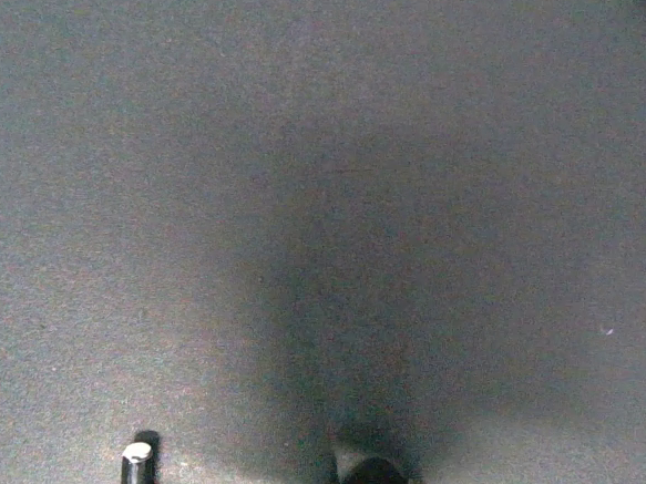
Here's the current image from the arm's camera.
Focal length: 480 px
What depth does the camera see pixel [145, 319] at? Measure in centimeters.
10.8 cm
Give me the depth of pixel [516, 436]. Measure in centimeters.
10.6 cm
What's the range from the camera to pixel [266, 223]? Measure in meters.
0.104 m
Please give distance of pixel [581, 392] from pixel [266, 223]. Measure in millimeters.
80 mm
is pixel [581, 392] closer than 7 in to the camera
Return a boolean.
true
